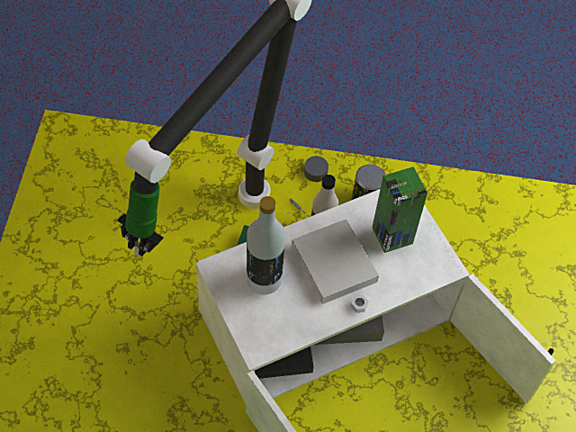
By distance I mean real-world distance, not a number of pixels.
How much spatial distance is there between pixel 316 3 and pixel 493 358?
6.881 feet

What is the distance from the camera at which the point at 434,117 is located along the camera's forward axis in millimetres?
3775

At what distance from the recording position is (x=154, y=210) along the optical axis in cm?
205.3

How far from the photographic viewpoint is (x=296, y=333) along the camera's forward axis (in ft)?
7.015

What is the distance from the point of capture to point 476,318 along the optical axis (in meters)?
2.293

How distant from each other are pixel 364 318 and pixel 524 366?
37.2 cm

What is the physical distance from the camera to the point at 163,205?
2.545 meters

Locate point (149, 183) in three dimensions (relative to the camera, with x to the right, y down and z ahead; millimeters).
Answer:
(-265, -63, 1991)

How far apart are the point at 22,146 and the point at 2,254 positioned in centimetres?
124.8

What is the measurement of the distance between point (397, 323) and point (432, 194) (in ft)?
1.248

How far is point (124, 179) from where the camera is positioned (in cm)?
258.1

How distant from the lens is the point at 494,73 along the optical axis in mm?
3897

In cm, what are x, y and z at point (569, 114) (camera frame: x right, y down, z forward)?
(103.3, -37.2, 380.8)

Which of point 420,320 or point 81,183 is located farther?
point 81,183

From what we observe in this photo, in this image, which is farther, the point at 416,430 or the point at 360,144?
the point at 360,144

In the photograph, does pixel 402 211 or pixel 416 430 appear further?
pixel 416 430

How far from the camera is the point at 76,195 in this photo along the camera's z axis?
2550 millimetres
